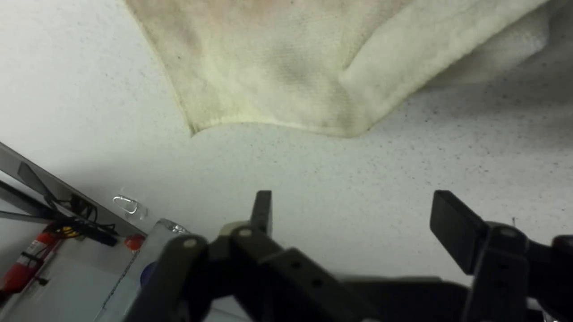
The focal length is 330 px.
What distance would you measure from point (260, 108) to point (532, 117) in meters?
0.174

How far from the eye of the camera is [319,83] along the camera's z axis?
216mm

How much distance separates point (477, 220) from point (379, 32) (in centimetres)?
10.1

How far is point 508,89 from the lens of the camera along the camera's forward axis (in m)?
0.170

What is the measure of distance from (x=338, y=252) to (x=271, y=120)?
0.274 metres

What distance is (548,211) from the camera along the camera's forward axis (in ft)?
0.769

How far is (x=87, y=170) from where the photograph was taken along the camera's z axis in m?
0.595

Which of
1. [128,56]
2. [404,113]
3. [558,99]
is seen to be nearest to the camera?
[558,99]

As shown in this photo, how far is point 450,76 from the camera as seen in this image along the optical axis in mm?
170

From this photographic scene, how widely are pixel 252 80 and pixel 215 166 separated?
0.171m

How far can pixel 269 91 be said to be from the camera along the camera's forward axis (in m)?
0.240

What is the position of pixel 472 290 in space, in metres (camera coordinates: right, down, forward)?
(0.045, 0.032, 0.081)

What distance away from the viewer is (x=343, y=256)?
47.4 centimetres

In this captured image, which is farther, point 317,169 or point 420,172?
point 317,169

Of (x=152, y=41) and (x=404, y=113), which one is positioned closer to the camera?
(x=404, y=113)

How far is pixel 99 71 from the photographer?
1.005 ft

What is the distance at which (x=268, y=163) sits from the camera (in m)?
0.332

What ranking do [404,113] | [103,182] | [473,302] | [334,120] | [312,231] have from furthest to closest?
[103,182] → [312,231] → [334,120] → [404,113] → [473,302]

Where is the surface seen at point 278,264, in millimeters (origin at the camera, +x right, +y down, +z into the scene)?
(-3, 29, 93)

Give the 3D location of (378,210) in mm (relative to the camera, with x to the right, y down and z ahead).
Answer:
(89, 48, 325)

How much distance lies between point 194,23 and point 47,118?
37.0cm

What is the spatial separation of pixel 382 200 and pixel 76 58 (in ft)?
1.020

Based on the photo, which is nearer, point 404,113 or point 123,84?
point 404,113
